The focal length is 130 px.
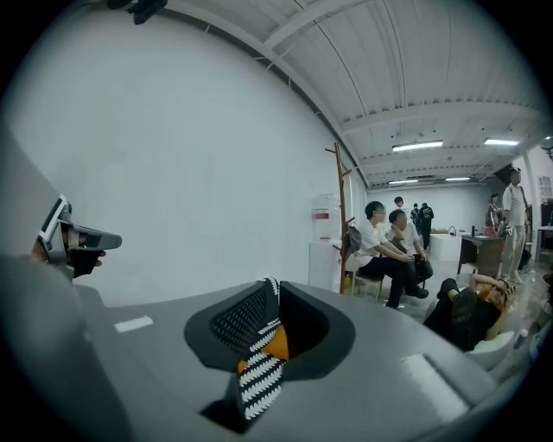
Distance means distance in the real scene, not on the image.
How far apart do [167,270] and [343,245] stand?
3.600ft

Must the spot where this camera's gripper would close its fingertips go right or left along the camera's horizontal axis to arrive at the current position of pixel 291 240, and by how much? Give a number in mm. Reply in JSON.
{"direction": "right", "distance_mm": 143}

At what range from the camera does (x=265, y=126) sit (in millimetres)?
890

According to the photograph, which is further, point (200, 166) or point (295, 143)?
point (295, 143)

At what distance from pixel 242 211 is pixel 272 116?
2.871 feet

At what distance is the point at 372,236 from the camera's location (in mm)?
1227

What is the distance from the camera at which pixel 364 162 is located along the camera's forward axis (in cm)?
323.1

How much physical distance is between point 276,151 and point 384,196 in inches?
222.79

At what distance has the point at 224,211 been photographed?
0.67 metres

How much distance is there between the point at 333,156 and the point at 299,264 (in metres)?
1.87

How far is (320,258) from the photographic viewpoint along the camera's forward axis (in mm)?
1196

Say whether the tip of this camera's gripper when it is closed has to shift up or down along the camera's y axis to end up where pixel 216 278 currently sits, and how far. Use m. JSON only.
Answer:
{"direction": "down", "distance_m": 0.257}

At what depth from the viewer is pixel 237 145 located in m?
0.72

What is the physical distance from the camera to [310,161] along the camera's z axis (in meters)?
1.37

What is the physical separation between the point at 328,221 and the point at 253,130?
99.8cm

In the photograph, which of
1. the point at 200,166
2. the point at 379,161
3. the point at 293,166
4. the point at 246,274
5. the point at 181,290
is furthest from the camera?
the point at 379,161

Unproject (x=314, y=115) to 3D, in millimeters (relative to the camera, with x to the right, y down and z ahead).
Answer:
(585, -1533, 1586)

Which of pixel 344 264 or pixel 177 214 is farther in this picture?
pixel 344 264

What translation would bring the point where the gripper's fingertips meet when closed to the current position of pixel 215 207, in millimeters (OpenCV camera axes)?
(-297, -112, 525)

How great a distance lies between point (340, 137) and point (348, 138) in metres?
0.25

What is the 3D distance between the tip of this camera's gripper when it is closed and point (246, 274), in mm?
722

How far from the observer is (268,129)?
35.74 inches

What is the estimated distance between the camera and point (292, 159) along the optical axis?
111.6cm

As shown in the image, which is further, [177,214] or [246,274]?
[246,274]

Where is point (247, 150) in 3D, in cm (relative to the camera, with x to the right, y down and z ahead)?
(-17.8, -44.1, 77.6)

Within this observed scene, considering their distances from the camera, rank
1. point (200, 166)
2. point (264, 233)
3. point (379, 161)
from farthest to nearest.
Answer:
point (379, 161)
point (264, 233)
point (200, 166)

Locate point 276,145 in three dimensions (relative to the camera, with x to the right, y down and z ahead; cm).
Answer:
(1.4, -59.6, 97.5)
